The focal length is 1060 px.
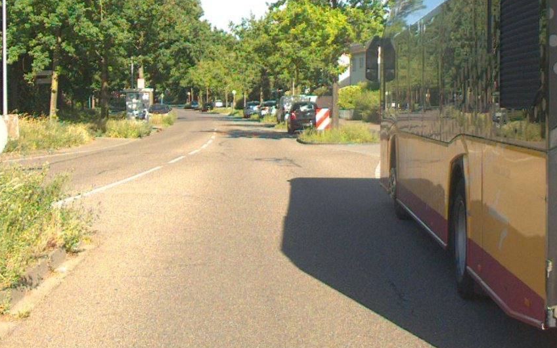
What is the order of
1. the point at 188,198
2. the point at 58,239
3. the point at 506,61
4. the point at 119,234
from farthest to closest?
the point at 188,198 > the point at 119,234 > the point at 58,239 > the point at 506,61

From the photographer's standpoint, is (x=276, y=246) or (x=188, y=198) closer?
(x=276, y=246)

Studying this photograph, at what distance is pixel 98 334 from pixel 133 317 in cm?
67

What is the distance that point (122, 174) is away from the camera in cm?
2343

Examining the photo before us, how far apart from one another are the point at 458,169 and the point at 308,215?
599 cm

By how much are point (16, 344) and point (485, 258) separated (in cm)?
338

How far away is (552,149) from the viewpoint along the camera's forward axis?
5.62m

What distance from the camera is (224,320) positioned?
771 centimetres

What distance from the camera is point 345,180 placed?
21.7 metres

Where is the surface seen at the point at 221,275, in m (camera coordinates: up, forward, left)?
(-0.87, 9.68, 0.52)

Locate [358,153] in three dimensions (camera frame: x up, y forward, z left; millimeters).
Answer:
(589, 31896, -2411)

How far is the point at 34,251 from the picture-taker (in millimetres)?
8281

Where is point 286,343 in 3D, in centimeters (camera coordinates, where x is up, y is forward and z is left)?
(-105, 702, -5)

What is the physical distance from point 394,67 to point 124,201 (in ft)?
15.6

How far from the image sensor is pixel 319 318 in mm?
7896

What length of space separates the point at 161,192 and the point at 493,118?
11634 millimetres

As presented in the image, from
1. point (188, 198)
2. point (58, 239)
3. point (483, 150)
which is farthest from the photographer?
point (188, 198)

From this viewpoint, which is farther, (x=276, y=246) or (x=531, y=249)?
(x=276, y=246)

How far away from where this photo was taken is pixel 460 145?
8.85 metres

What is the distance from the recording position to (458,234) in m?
9.21

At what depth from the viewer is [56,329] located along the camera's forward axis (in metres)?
7.34

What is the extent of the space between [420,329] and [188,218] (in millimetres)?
7124

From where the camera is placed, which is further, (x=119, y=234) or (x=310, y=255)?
(x=119, y=234)
